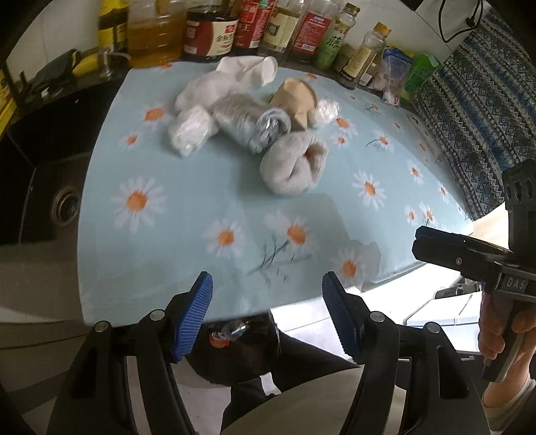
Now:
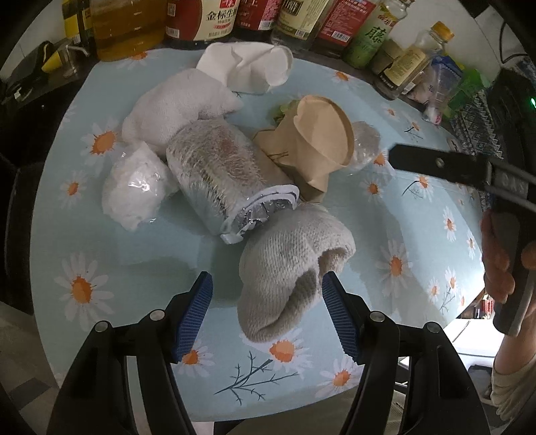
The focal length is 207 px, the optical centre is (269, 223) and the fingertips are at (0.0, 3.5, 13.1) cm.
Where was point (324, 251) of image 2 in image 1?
[309, 145]
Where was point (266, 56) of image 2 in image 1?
[261, 63]
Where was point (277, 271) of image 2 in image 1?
[285, 150]
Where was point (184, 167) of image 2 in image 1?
[228, 111]
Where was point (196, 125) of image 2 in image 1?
[230, 95]
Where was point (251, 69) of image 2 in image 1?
[252, 71]
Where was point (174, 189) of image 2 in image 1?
[216, 130]
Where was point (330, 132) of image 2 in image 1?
[303, 93]
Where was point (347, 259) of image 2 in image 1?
[325, 158]
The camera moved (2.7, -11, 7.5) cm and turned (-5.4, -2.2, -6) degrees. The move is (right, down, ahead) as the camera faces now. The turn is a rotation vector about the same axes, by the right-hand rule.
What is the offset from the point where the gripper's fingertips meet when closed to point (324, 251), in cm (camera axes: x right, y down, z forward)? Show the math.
In image 1: (309, 145)
Lens distortion: too large to triangulate
Depth ~ 12.4 cm
Right of the camera = (x - centre x) * depth / focal length = (324 - 269) * 12.4 / 207 = 3.3 cm
Down from the camera = (y - centre y) * depth / focal length = (251 - 223) * 12.4 / 207 = 1.7 cm
From the fingertips = (right, down, depth) - fingertips = (3.3, 1.7, 12.4) - (0.0, 3.5, 13.1) = (3.3, -1.8, -0.7) cm
Would the fingertips close on that exact spot? no
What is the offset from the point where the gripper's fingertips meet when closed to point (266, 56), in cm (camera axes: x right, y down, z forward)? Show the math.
In image 1: (261, 63)
Lens distortion: too large to triangulate
Depth ~ 14.5 cm
Right of the camera ~ -0.2 cm
Down from the camera ~ -15.4 cm
From the fingertips = (right, down, depth) - fingertips = (-0.2, -15.4, 14.5) - (0.0, 3.5, 13.1) = (-0.2, -18.9, 1.4) cm
Would the fingertips close on that exact spot? no
